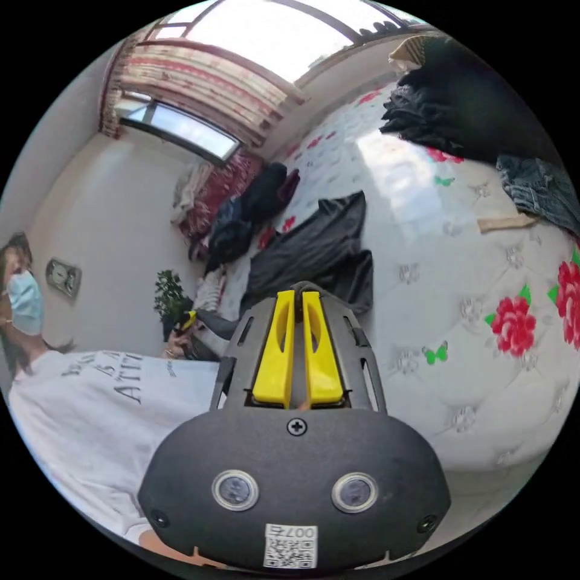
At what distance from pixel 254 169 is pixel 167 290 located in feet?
6.39

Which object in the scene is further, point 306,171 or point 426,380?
point 306,171

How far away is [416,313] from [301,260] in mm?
447

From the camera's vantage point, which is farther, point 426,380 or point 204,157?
point 204,157

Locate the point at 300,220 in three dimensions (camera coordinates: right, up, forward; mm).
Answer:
(47, 375, 786)

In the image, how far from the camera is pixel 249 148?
1832 millimetres

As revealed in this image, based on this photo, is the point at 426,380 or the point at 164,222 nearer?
the point at 426,380

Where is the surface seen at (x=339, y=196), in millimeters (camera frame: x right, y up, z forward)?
(199, 414, 619)

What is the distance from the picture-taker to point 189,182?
5.269 feet

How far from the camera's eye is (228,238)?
1.18 m

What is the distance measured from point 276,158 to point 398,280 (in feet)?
7.78

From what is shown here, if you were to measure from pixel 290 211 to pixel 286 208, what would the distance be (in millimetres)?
92

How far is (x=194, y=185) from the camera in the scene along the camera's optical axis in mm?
1579

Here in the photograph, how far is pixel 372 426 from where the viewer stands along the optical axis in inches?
1.71

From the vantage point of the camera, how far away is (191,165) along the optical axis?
164.7cm

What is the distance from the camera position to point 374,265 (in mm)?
406

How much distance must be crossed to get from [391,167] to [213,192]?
2002mm

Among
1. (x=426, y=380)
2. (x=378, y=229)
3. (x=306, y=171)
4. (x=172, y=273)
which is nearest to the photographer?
(x=426, y=380)

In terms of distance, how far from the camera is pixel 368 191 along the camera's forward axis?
50.0 centimetres

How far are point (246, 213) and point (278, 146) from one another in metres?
1.73

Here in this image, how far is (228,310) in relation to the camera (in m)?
1.10

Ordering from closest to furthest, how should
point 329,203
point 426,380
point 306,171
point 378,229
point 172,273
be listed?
point 426,380, point 378,229, point 329,203, point 306,171, point 172,273

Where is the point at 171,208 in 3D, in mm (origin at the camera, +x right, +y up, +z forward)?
(-1674, 1229, 1846)
